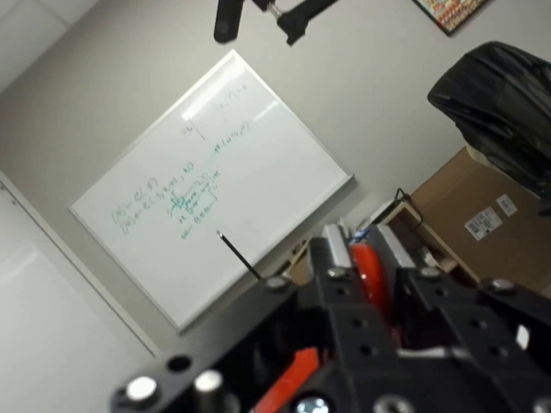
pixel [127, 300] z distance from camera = 270 centimetres
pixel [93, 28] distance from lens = 266 centimetres
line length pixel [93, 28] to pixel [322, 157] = 166 centimetres
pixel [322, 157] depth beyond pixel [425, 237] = 42 centimetres
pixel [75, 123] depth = 269 centimetres
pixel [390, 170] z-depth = 249 centimetres
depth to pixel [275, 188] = 257 centimetres
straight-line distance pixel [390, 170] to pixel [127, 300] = 183 centimetres
